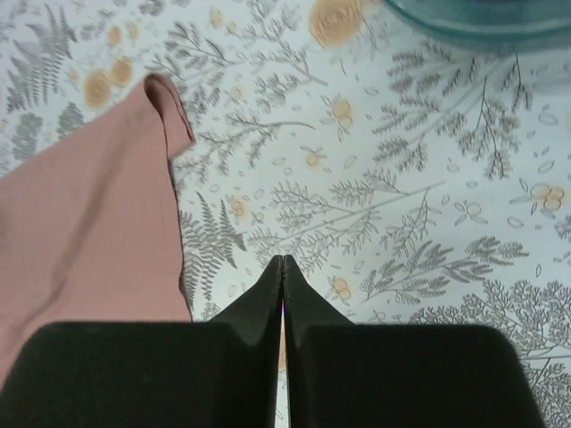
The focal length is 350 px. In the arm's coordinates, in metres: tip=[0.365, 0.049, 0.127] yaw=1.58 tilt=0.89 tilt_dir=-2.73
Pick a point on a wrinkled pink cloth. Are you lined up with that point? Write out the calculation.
Wrinkled pink cloth: pixel (92, 251)
Spot straight below the gripper: (357, 233)
Gap right in the picture ≈ -0.282 m
Gap up in the picture ≈ -0.034 m
Picture right, in the arm's axes = (cos(yaw), sin(yaw)) = (cos(1.58), sin(1.58)) = (-0.009, 1.000)
Picture up, in the arm's axes = (-sin(yaw), cos(yaw)) = (-1.000, -0.009)
Move = gap right * picture right + gap up * picture up = -0.282 * (-0.009, 1.000) + (-0.034) * (-1.000, -0.009) = (0.037, -0.282) m
New position = tip + move = (0.365, 0.049) + (0.037, -0.282) = (0.402, -0.233) m
Distance to move = sqrt(0.037^2 + (-0.282)^2) = 0.284 m
Lined up (within 0.02 m)? 0.284 >= 0.02, so no
